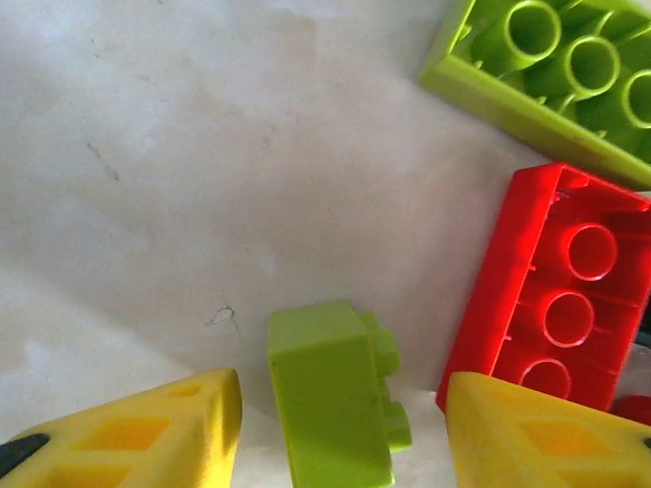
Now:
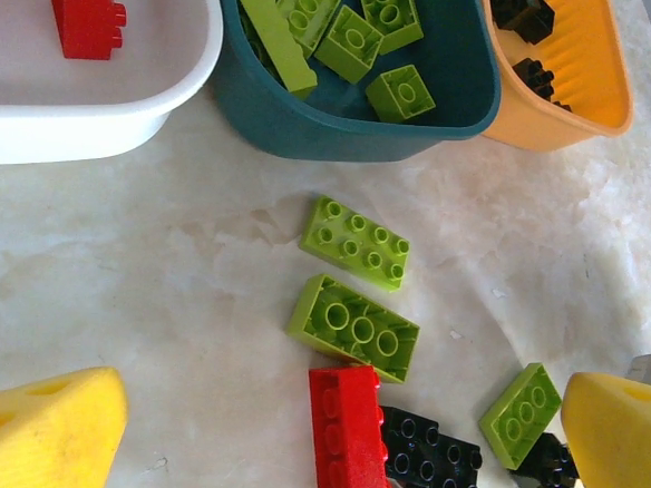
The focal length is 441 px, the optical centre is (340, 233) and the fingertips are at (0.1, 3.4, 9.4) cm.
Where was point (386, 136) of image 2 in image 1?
out of view
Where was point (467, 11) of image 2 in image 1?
out of view
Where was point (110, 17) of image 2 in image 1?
out of view
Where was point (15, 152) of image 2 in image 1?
out of view
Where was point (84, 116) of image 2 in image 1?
out of view
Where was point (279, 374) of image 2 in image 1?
[418, 164]
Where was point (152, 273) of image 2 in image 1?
out of view
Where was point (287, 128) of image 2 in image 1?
out of view
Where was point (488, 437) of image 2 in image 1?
out of view
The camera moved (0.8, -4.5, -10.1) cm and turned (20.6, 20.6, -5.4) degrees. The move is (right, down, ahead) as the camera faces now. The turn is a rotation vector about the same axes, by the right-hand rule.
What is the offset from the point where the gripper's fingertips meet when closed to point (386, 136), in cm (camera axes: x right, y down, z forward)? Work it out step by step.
Match in image 1: out of view, so can't triangulate
Depth ≈ 20.3 cm
Right of the camera = (x - centre x) * depth / focal length = (386 - 340) * 20.3 / 441 = 2.1 cm
Down from the camera = (y - centre y) * depth / focal length = (136 - 233) * 20.3 / 441 = -4.5 cm
From the fingertips = (right, down, depth) - fingertips = (2.1, -4.5, 20.3) - (0.1, 3.4, 9.4) = (2.0, -7.9, 10.9) cm
Between the fingers? no
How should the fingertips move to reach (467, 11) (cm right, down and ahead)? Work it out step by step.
Match in image 1: out of view, so can't triangulate
Depth ≈ 26.9 cm
Right of the camera ≈ 7.9 cm
Down from the camera ≈ -13.7 cm
From the fingertips = (right, down, depth) - fingertips = (7.9, -13.7, 26.9) - (0.1, 3.4, 9.4) = (7.8, -17.1, 17.5) cm
Between the fingers? no
